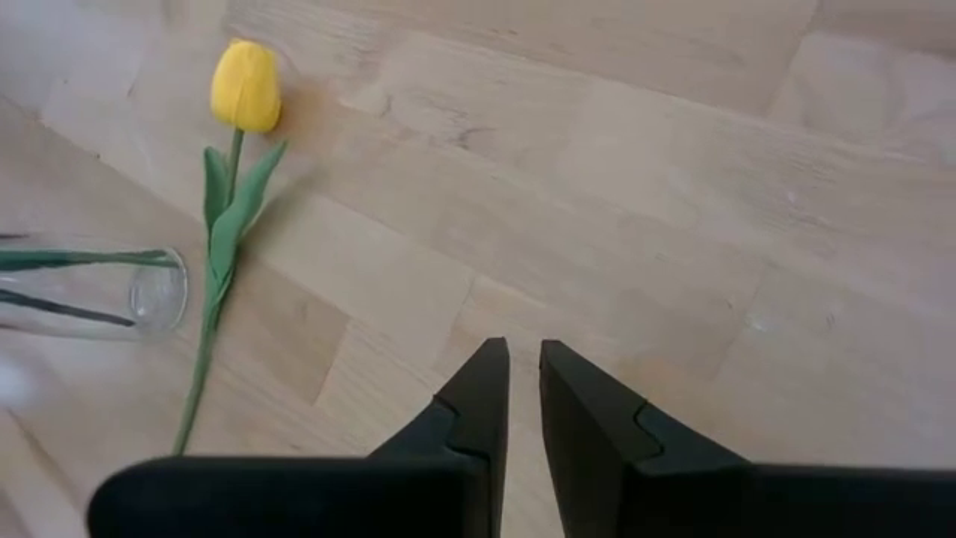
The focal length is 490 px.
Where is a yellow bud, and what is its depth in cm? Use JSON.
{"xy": [244, 96], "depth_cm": 24.6}
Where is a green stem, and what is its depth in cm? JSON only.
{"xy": [236, 133], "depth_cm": 26.8}
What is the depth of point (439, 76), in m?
0.23
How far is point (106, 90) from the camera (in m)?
0.34
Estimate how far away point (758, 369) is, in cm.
16.5
